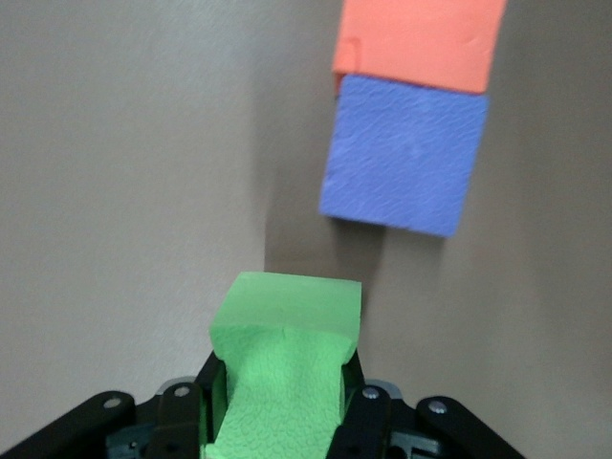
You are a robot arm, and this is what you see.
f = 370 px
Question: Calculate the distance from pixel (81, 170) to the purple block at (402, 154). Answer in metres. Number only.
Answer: 0.175

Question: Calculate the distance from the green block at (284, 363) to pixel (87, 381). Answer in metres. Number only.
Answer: 0.170

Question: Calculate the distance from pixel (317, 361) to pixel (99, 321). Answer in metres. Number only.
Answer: 0.159

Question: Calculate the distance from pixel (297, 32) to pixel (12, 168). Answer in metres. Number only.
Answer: 0.175

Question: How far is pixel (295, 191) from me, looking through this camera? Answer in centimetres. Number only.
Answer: 21.1

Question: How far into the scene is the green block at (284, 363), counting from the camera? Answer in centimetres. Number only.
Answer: 13.6

